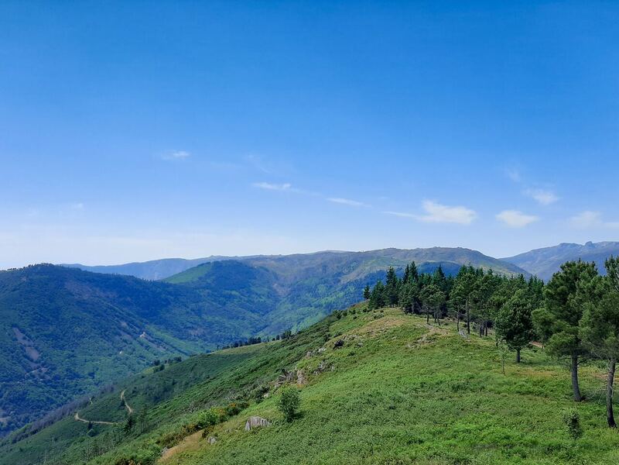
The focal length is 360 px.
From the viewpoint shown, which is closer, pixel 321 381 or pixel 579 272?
pixel 579 272

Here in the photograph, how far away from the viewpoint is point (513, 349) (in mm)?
55344

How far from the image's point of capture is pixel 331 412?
44.7 m

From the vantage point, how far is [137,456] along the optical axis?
5634 centimetres

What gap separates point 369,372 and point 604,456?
123 feet

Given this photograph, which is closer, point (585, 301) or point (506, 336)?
point (585, 301)

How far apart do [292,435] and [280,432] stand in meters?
3.21

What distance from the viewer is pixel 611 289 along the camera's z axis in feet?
106

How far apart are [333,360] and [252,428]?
3042 centimetres

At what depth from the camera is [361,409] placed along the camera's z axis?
4328cm

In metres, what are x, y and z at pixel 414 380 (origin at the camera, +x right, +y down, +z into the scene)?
(14.73, 20.70, 50.09)

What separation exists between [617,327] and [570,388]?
46.8ft

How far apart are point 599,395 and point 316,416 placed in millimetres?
31047

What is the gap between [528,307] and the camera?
186ft

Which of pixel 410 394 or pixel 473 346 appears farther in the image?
pixel 473 346

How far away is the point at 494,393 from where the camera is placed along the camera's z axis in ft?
138

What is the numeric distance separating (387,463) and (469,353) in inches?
1471

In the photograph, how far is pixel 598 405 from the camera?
34.9 meters

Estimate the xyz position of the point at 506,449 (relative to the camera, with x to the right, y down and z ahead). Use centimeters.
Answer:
(1569, 1723, 2842)

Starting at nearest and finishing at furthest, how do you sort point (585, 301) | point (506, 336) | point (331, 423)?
1. point (585, 301)
2. point (331, 423)
3. point (506, 336)

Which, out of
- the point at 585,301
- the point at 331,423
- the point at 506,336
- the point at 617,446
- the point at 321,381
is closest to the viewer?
the point at 617,446

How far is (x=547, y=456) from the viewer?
26.8m

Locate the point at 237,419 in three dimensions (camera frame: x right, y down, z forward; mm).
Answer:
(-11904, 30747, 58688)
